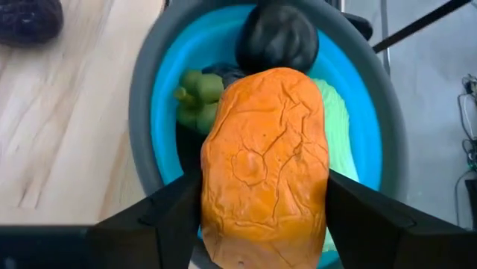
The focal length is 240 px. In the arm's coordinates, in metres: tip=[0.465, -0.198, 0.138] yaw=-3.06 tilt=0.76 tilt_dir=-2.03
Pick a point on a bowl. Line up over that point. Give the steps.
Bowl: pixel (189, 42)
Spot straight below the gripper: (262, 177)
Gap right in the image ≈ -0.029 m
Gap up in the image ≈ 0.082 m
Image right, in the arm's axes = (cos(yaw), sin(yaw)) = (cos(-3.06), sin(-3.06)) = (-0.997, -0.082)
Image up, in the arm's axes = (-sin(yaw), cos(yaw)) = (0.082, -0.997)
Move = gap right · image right + gap up · image up = -0.029 · (-0.997, -0.082) + 0.082 · (0.082, -0.997) = (0.036, -0.079) m
Target = tip + move = (0.465, -0.198) + (0.036, -0.079) = (0.501, -0.277) m
Distance to move = √(0.036² + (-0.079)²) = 0.087 m
Lined up already (within 0.02 m)? 0.087 ≥ 0.02, so no
